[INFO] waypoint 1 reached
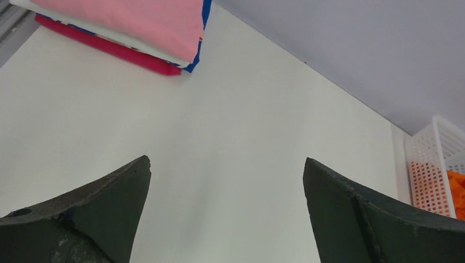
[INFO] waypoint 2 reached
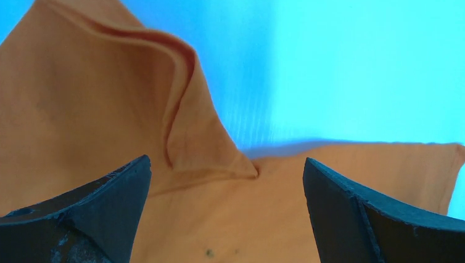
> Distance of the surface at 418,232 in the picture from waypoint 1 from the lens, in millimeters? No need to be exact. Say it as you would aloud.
sixty-one millimetres
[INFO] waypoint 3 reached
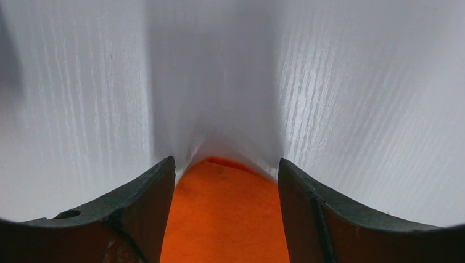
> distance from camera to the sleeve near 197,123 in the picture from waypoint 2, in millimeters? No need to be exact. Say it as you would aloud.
one hundred ninety-one millimetres
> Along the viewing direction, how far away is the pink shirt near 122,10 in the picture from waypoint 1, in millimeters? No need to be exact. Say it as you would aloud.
three hundred forty-nine millimetres
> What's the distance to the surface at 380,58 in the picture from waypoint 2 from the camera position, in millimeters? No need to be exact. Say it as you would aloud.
two hundred sixty-eight millimetres
